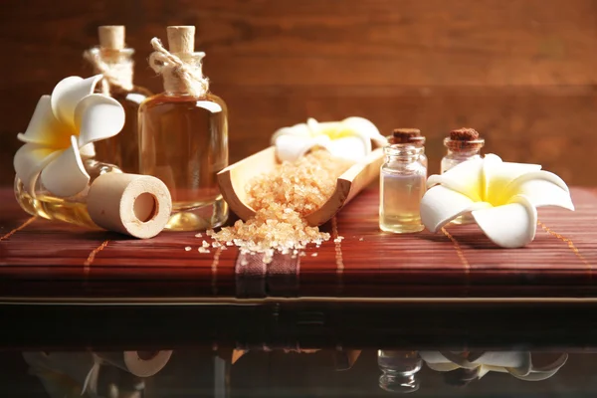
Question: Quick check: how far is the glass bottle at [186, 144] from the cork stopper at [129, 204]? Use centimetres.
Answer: 5.5

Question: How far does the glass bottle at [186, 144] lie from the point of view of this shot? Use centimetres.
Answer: 69.1

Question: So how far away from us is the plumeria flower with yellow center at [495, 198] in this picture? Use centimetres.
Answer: 66.9

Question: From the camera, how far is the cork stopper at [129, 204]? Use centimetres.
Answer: 65.5

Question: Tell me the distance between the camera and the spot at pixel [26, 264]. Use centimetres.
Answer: 62.1

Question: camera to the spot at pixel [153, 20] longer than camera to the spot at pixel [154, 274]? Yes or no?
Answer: yes

